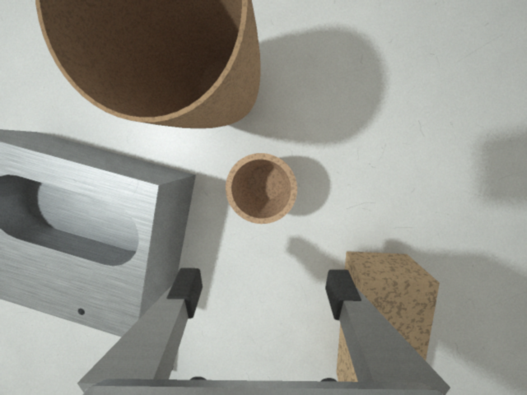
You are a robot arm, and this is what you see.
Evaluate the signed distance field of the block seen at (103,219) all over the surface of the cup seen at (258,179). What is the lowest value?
0.036 metres
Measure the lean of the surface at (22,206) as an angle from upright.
0°
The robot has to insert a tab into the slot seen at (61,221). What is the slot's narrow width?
0.044 metres
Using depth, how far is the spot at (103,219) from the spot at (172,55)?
0.125 metres
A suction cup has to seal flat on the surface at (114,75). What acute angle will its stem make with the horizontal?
2°
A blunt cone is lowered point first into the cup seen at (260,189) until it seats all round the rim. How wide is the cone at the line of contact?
0.038 metres
